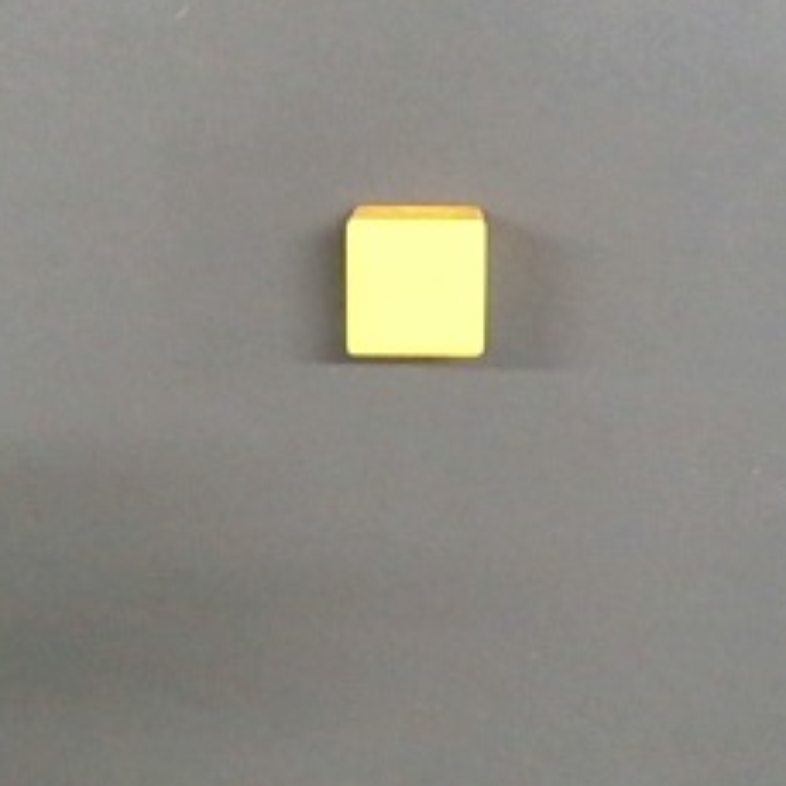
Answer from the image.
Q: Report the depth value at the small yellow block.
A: 48.2 centimeters
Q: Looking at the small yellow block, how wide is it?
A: 5.0 centimeters
